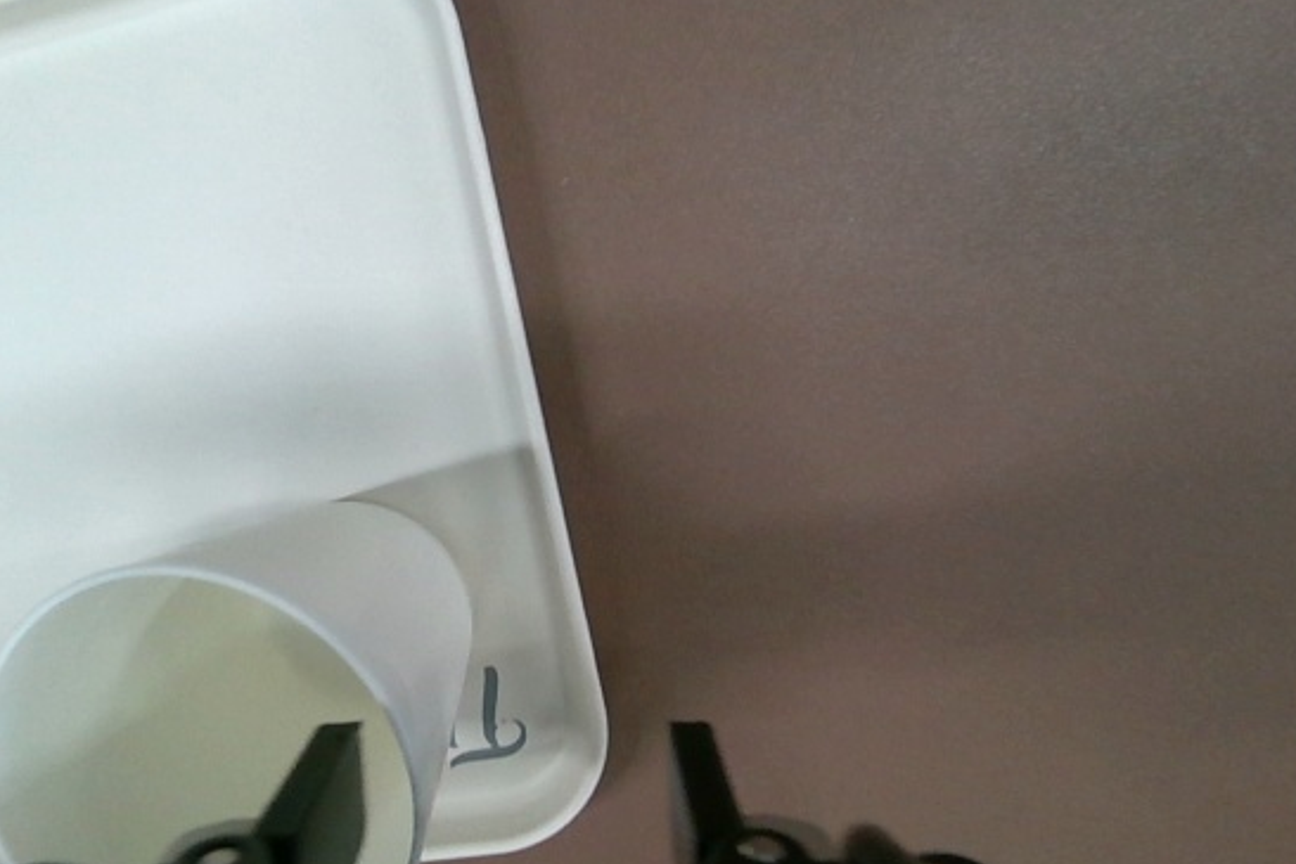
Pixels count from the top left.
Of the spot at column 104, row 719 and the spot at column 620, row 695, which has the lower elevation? the spot at column 620, row 695
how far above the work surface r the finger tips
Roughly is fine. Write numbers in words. sixty-two millimetres
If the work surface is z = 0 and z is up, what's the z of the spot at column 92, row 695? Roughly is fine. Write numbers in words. sixty-two millimetres
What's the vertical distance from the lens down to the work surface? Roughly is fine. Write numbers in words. two hundred eleven millimetres
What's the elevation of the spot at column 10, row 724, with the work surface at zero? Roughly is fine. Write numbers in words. seventy-eight millimetres
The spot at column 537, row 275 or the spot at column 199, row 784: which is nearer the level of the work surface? the spot at column 537, row 275
